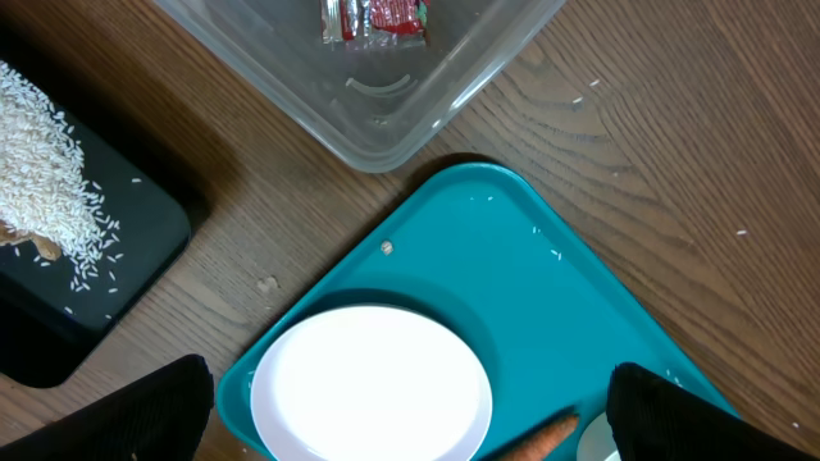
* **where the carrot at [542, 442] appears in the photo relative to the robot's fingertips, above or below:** below
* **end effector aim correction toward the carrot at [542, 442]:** 10.9 cm right, 23.5 cm down
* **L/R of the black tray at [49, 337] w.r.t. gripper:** left
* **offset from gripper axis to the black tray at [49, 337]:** 27.7 cm left, 14.0 cm down
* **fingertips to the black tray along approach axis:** 17.6 cm
